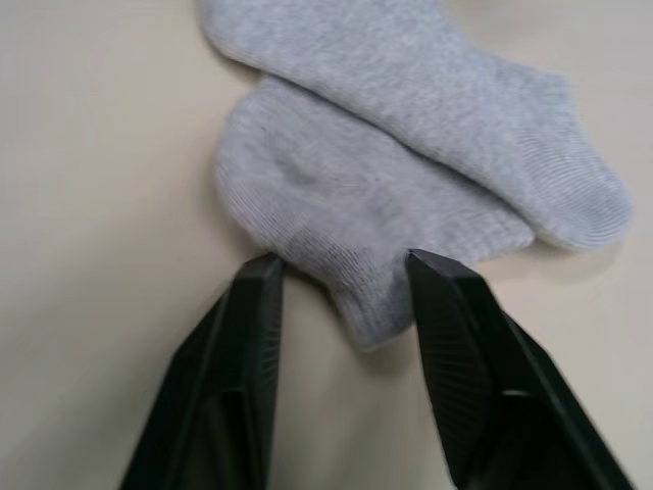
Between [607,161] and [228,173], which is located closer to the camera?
[228,173]

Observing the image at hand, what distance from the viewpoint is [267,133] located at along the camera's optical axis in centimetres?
10.7

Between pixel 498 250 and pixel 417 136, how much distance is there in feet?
0.127

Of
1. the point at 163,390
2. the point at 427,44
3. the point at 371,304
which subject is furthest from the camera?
the point at 427,44

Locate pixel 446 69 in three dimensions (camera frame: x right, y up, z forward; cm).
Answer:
(3.8, 5.5, 12.6)

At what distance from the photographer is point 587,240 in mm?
115

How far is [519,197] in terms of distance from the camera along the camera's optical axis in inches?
4.33

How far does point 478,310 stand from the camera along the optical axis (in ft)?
0.222

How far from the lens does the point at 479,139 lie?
116 mm

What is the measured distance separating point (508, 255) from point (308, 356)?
0.220 feet

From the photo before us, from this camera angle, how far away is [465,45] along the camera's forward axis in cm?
13.7

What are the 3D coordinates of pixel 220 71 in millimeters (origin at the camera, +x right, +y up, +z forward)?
(-33, 53, 123)

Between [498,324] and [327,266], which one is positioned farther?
[327,266]

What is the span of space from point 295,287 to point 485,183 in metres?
0.060

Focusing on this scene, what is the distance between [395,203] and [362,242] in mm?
17

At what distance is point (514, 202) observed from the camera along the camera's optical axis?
11.0 centimetres

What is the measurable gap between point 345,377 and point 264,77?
0.088 meters

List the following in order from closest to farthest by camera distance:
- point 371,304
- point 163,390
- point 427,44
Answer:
point 163,390 → point 371,304 → point 427,44

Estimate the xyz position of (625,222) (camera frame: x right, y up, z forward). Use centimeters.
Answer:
(9.2, 0.6, 12.1)

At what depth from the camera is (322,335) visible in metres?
0.098

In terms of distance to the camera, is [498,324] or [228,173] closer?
[498,324]

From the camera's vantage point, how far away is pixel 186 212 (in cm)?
10.1
